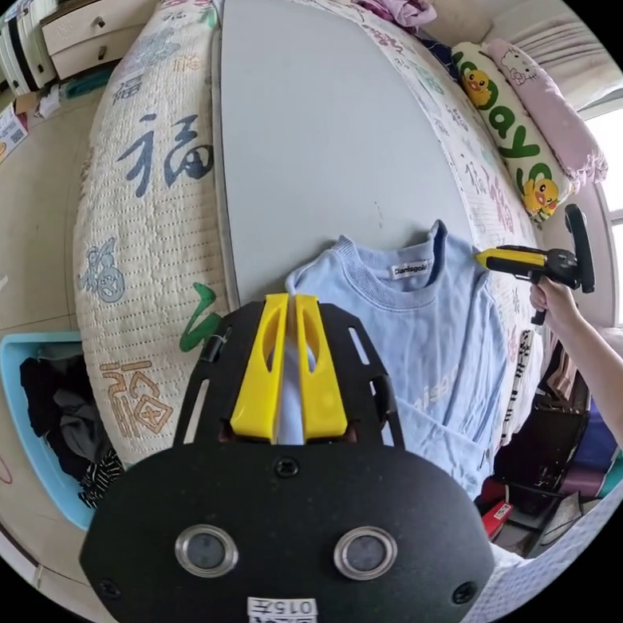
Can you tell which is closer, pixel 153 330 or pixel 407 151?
pixel 153 330

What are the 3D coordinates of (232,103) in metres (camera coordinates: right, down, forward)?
(-0.086, -0.234, 0.173)

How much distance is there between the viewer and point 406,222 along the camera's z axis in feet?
0.878

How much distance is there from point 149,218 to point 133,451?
0.766ft

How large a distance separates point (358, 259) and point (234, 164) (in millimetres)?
154

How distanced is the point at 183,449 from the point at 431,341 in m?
0.292

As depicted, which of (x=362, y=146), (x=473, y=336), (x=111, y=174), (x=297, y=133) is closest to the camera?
(x=111, y=174)

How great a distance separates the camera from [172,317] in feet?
0.569

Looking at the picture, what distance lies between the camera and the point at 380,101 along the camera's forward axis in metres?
0.278

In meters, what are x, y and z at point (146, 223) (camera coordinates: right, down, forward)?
(-0.156, -0.080, 0.164)

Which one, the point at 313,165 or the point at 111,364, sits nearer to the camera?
the point at 111,364

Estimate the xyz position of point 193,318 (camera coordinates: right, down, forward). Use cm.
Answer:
(-10.3, 0.8, 18.0)

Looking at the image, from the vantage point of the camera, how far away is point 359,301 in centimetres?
22.3

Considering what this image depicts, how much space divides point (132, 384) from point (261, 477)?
0.190 meters

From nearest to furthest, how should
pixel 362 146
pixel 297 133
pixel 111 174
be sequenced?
pixel 111 174 → pixel 297 133 → pixel 362 146

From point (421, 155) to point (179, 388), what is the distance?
0.480m

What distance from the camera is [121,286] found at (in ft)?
0.518

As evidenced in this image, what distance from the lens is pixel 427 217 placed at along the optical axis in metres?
0.288

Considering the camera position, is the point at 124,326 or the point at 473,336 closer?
the point at 124,326

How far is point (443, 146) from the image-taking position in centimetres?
36.0

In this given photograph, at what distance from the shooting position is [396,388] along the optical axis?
24.5cm

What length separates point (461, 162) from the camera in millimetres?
397

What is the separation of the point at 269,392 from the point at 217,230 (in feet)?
0.567
